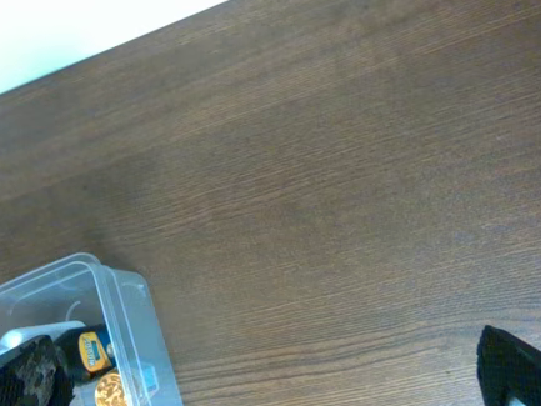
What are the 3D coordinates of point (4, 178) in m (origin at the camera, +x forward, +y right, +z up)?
(0.489, -0.333, 0.031)

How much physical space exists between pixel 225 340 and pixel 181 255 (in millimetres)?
98

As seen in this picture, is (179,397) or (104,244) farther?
(104,244)

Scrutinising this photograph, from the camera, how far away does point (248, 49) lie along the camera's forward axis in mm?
456

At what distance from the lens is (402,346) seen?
0.366 m

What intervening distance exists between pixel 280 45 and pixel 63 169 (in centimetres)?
29.2

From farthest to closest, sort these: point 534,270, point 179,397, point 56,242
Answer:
point 56,242 > point 179,397 > point 534,270

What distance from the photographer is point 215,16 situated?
0.472 meters

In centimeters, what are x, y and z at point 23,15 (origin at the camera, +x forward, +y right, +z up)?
(42.0, -26.4, 20.0)

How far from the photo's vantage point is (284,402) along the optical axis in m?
0.375

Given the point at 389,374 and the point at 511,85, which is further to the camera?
the point at 511,85

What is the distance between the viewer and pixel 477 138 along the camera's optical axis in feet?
1.274

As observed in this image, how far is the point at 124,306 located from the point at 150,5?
33.1 cm

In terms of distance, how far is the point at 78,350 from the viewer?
35.3cm

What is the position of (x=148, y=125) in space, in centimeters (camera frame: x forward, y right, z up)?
(46.2, -14.2, 8.9)

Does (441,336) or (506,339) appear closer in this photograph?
(506,339)

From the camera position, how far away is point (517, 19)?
40.3cm

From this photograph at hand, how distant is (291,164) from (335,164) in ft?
0.145

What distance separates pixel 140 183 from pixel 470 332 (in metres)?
0.359

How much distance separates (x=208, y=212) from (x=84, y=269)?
134 millimetres

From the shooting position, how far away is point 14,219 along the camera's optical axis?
0.474m

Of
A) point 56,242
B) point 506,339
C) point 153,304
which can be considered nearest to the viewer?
point 506,339

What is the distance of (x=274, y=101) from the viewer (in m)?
0.437
